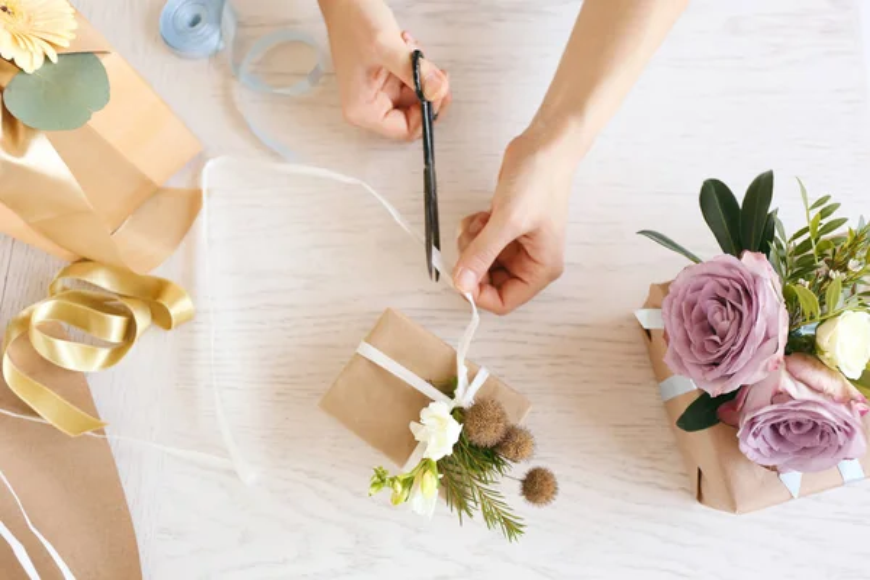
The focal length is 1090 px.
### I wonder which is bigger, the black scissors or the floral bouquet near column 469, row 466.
The black scissors comes out bigger.

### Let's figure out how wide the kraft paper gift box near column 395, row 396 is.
Roughly 116 mm.

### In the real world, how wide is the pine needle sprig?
Around 55 mm across.

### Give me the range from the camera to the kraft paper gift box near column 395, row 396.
Roughly 835 mm from the viewpoint.

